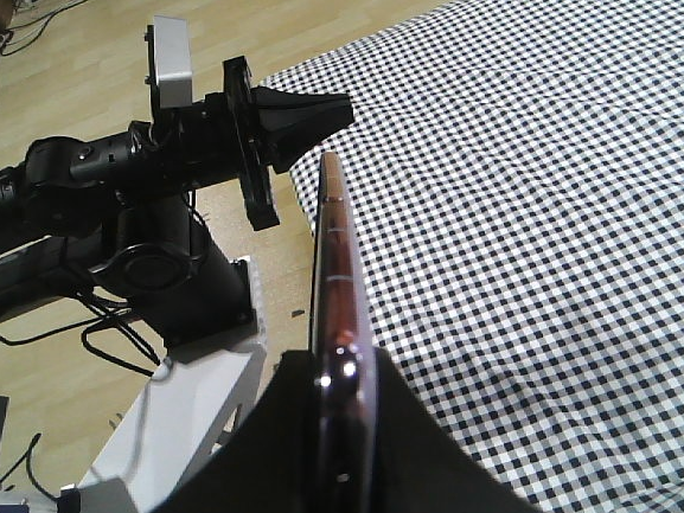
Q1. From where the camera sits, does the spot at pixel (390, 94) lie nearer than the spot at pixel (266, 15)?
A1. Yes

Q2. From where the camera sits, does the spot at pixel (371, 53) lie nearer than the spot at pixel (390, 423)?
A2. No

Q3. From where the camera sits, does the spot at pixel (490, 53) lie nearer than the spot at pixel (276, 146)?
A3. No

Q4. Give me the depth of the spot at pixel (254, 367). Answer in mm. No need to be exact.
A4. 597

